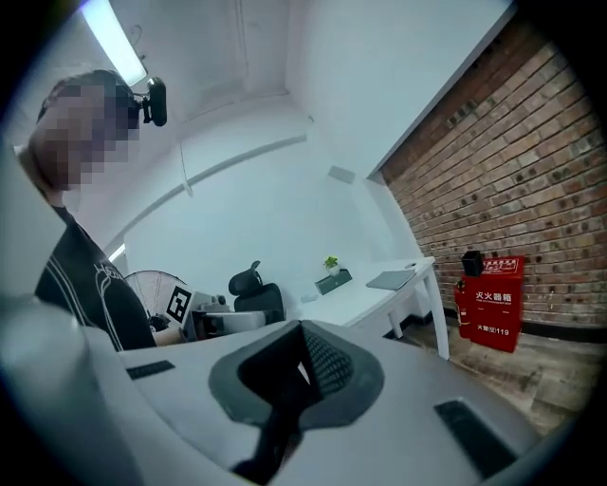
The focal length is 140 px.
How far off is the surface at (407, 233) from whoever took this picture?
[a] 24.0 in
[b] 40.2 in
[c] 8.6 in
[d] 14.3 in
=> b
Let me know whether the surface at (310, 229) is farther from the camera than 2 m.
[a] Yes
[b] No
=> b
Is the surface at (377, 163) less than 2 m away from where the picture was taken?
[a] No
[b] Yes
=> b
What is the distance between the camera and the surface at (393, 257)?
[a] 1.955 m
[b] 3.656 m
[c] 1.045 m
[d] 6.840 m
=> c
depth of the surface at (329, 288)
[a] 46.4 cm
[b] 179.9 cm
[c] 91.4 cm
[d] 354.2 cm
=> c
